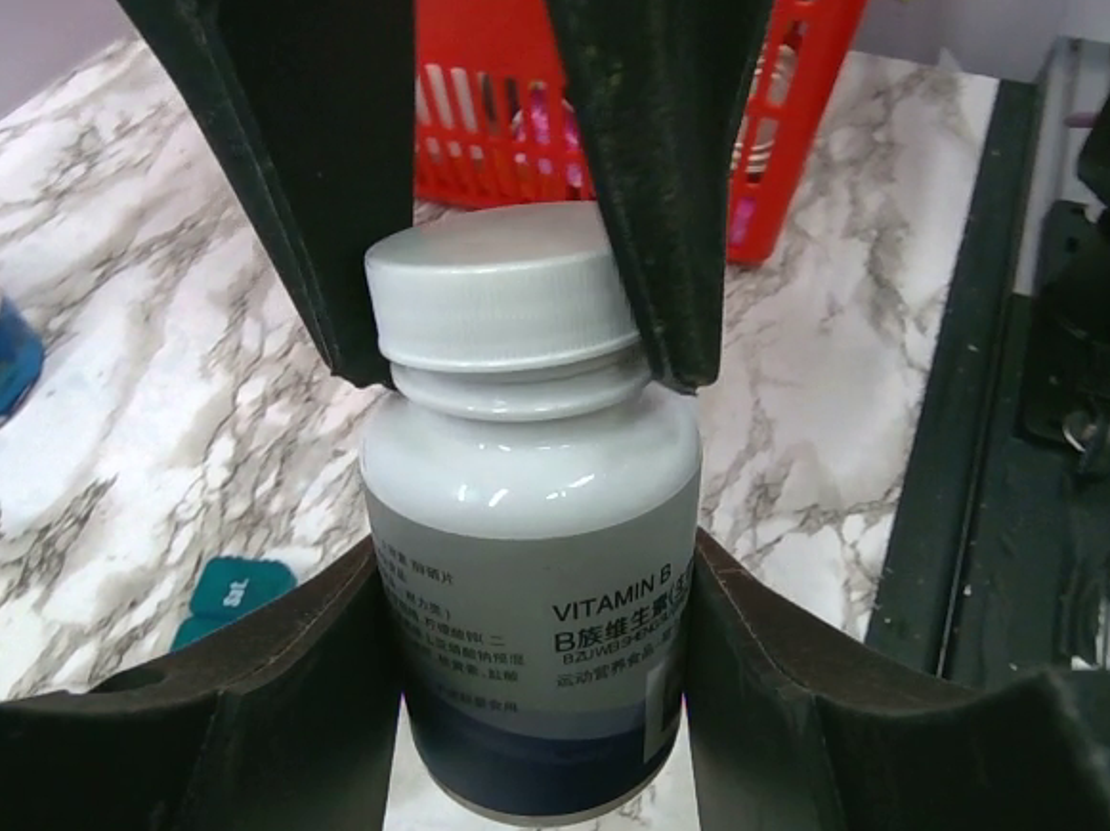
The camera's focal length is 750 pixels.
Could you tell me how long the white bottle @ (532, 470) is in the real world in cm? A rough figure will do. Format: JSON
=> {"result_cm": 9}
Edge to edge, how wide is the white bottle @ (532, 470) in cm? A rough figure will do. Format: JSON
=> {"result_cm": 5}
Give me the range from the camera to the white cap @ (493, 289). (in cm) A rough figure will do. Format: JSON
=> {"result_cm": 8}
